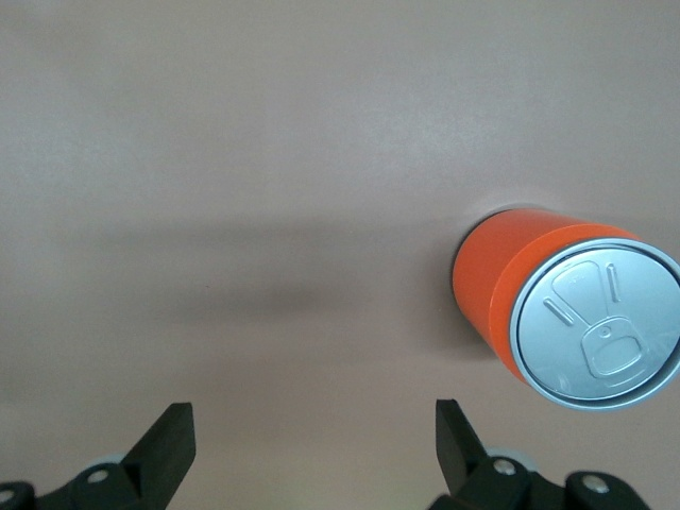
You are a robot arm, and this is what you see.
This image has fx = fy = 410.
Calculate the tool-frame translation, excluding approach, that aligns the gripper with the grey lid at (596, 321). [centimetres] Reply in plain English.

The in-plane displacement from the gripper axis to the grey lid at (596, 321) amounts to 24.1 centimetres right and 2.2 centimetres down.

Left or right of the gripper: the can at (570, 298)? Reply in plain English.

The can at (570, 298) lies to the gripper's right.

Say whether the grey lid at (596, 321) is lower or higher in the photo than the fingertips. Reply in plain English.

The grey lid at (596, 321) is higher in the photo.

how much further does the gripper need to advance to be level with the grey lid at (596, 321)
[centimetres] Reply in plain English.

Along the gripper's pointing direction, the grey lid at (596, 321) lies ahead of the fingertips by 19.9 centimetres.

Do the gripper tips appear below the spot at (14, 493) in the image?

No.

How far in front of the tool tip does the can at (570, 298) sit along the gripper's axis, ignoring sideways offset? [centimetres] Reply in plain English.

Looking down the gripper's axis, the fingertips are behind the can at (570, 298) by 20.0 centimetres.

